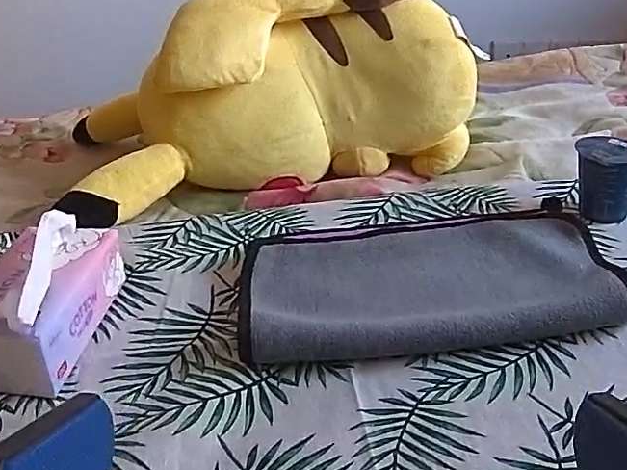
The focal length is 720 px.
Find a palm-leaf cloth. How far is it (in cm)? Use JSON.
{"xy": [343, 463], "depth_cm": 39.4}
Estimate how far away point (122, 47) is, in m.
1.678
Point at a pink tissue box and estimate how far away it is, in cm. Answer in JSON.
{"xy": [35, 319], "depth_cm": 43.9}
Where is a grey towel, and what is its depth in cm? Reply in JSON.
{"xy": [430, 285], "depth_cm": 54.1}
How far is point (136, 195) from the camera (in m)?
0.687
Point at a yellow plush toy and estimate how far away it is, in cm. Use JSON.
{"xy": [314, 88], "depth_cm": 75.6}
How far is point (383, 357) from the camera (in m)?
0.476
